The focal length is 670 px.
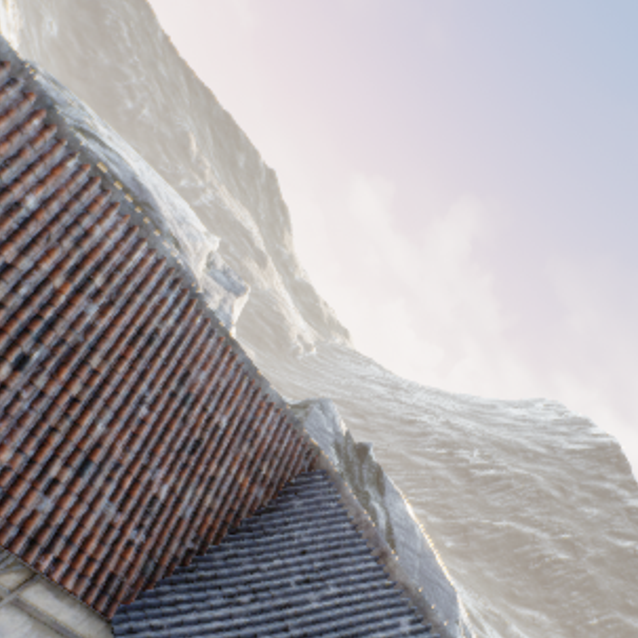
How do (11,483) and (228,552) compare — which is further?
(228,552)

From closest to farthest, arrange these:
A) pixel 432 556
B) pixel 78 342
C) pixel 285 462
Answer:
pixel 78 342 < pixel 285 462 < pixel 432 556

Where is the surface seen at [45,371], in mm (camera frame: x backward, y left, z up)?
(-7821, 3034, -643)

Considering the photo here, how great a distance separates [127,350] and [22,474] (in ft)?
6.81

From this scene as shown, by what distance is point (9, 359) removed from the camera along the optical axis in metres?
7.51

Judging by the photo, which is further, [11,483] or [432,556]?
[432,556]

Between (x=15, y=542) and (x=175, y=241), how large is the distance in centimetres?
2061

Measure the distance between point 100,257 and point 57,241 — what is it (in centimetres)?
60

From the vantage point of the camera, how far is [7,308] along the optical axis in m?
7.61

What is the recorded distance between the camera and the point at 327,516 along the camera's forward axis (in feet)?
34.1

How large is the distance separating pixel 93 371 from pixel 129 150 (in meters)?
24.4

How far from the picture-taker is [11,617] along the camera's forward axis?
25.0 feet

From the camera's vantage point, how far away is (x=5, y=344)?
7.56 m

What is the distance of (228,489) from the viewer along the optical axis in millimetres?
9957

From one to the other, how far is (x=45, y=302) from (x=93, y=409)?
1.35m

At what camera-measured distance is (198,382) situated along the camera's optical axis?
979 cm

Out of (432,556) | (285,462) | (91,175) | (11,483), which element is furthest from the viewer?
(432,556)

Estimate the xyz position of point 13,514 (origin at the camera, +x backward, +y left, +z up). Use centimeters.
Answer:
(-722, 320, -211)

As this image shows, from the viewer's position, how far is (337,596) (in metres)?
8.75

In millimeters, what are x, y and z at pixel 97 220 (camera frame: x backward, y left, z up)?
(-8889, 2720, 1170)

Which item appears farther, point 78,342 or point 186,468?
point 186,468

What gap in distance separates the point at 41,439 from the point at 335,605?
13.8 feet

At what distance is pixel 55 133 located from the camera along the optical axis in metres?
8.64
